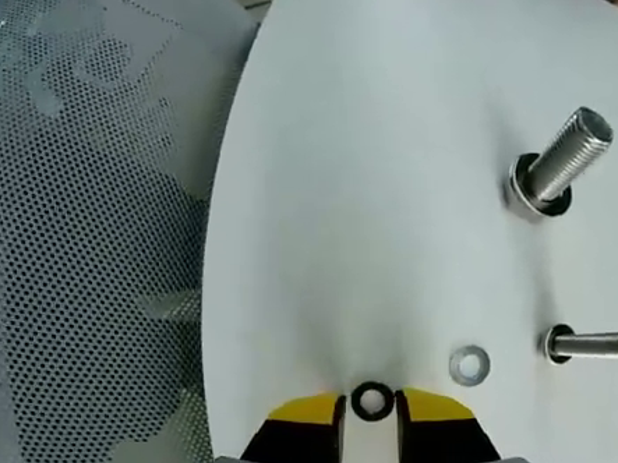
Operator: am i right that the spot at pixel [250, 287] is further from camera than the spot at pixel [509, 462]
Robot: yes
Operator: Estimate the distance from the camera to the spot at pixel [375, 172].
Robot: Approximately 15.4 centimetres.
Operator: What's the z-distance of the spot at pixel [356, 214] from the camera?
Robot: Roughly 14.8 centimetres.
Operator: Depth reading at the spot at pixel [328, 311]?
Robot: 13.5 centimetres, roughly.
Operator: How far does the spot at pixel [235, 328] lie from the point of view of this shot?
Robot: It's about 14.3 centimetres away.
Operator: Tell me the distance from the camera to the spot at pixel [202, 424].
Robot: Looks like 14.3 centimetres.
